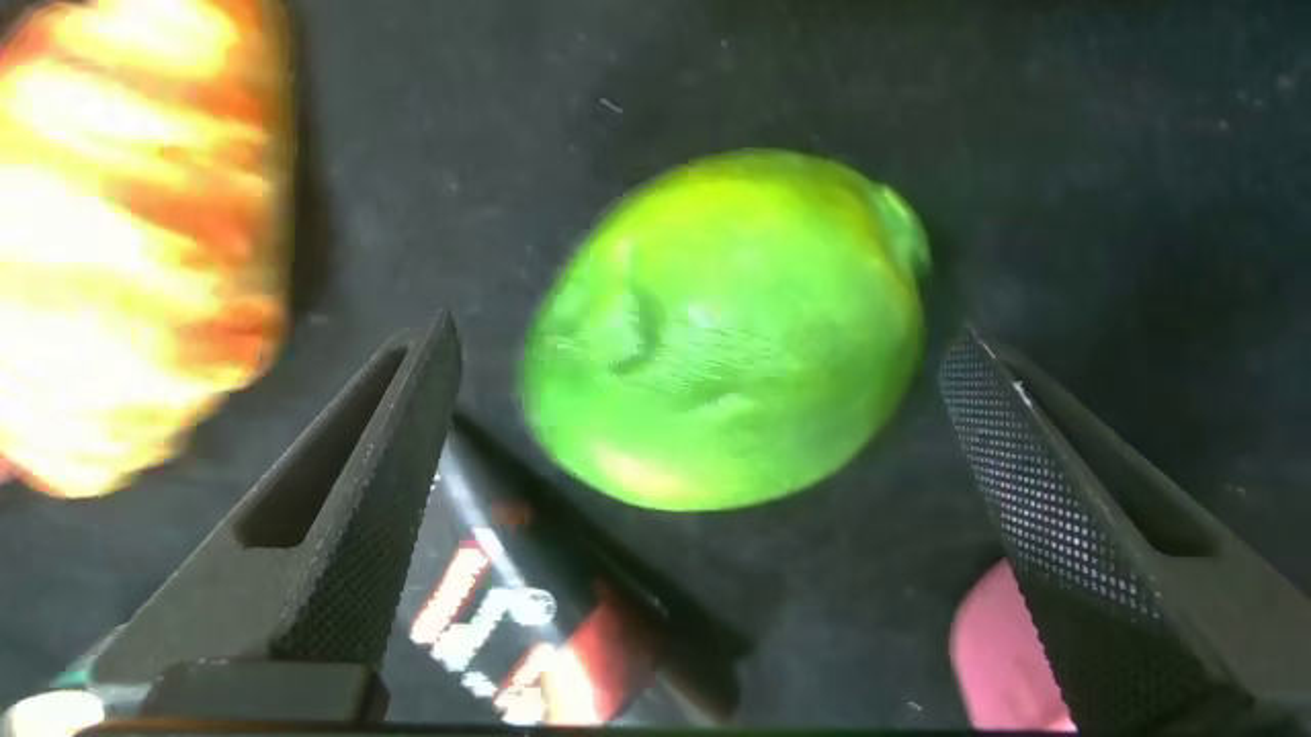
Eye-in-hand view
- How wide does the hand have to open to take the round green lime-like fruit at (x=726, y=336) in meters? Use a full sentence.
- In reality, the round green lime-like fruit at (x=726, y=336) is 0.060 m wide.
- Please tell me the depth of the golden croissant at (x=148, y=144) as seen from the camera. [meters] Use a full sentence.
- The depth of the golden croissant at (x=148, y=144) is 0.135 m.
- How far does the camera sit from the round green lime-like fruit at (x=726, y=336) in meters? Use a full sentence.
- Seen from the camera, the round green lime-like fruit at (x=726, y=336) lies at a depth of 0.101 m.
